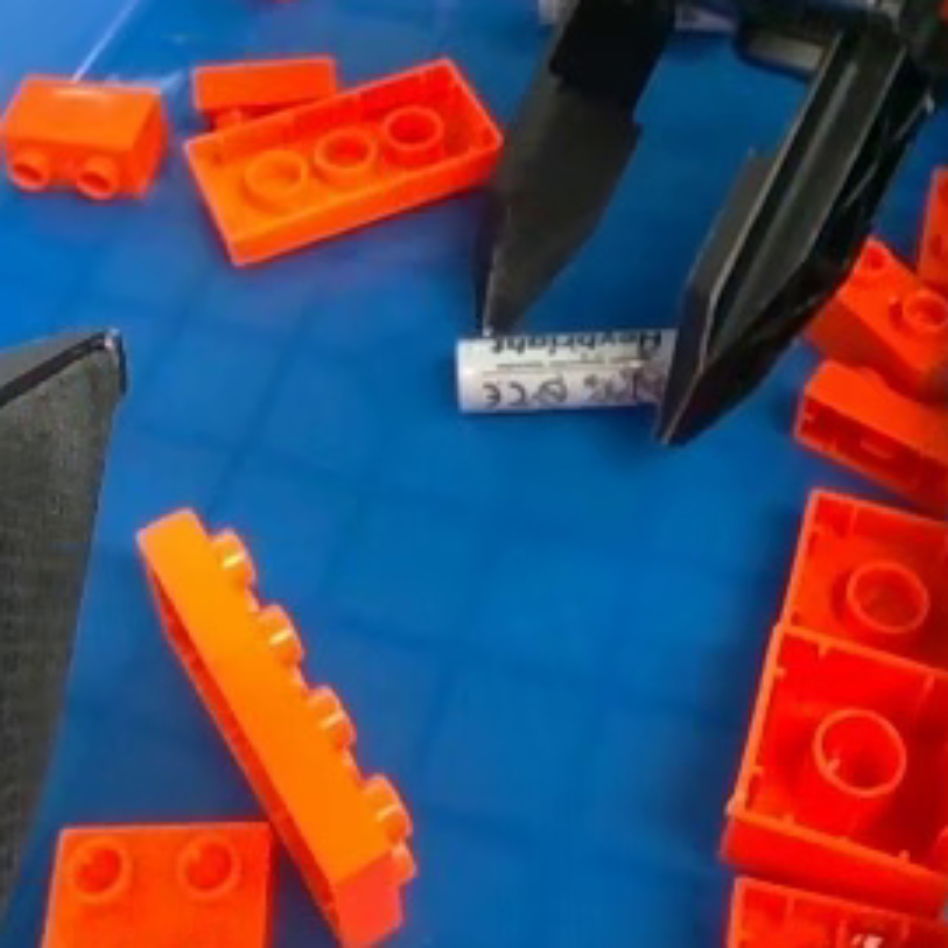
[request] Looking at this picture, how long is the hollow orange brick @ 341,820?
[reply] approximately 6.9 cm
[request] Not the length, the width: how wide is the hollow orange brick @ 341,820?
[reply] approximately 1.6 cm
[request] Tell me which of the hollow orange brick @ 341,820 and the battery @ 543,369 is more distant from the lens.
[reply] the battery
[request] How far do you reckon the battery @ 543,369 is from the hollow orange brick @ 341,820?
[reply] approximately 9.3 cm
